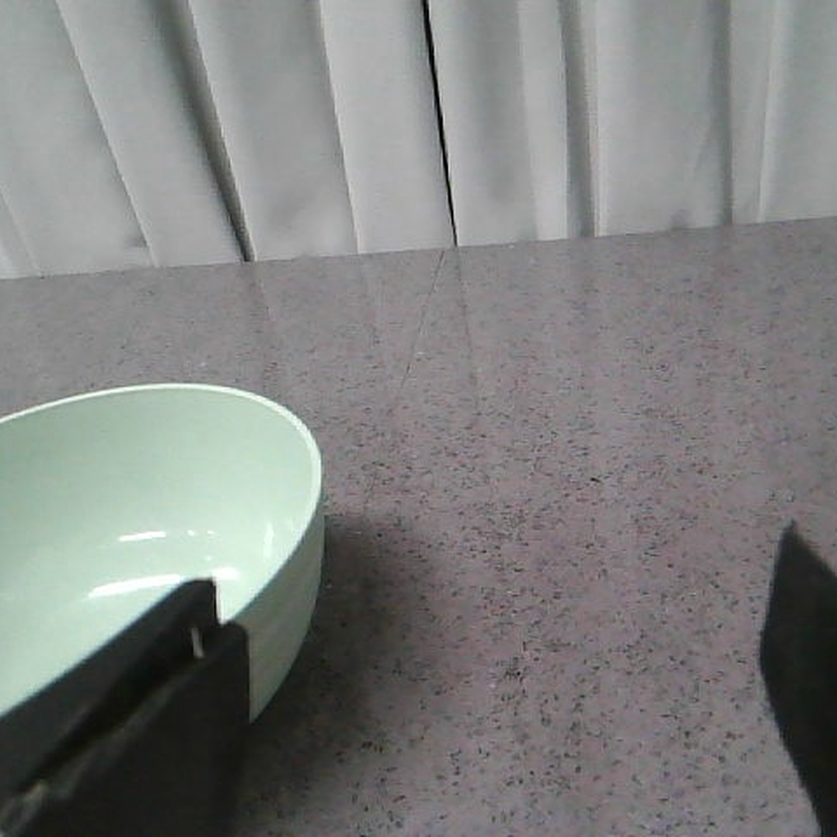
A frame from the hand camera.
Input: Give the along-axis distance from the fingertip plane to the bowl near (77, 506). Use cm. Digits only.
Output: 25.4
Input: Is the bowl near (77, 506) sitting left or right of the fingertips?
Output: left
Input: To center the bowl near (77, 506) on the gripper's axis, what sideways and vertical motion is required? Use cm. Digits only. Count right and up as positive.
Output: [-19.0, -11.4]
